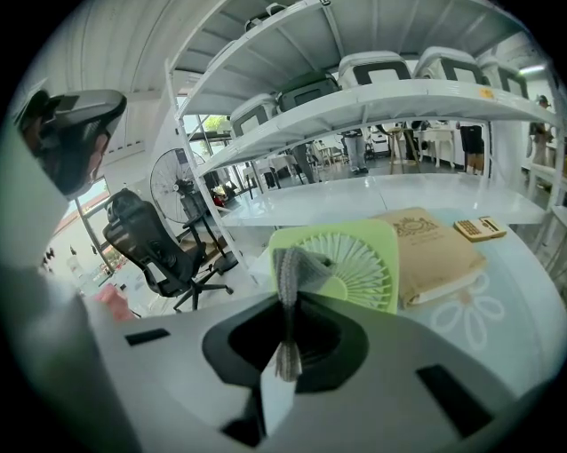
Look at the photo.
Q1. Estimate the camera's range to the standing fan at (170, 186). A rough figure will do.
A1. 2.82 meters

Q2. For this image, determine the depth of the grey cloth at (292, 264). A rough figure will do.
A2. 0.10 meters

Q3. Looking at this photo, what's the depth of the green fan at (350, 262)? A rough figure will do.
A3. 0.11 meters

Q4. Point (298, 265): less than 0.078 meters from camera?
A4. no

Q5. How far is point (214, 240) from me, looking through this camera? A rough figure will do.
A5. 1.55 meters

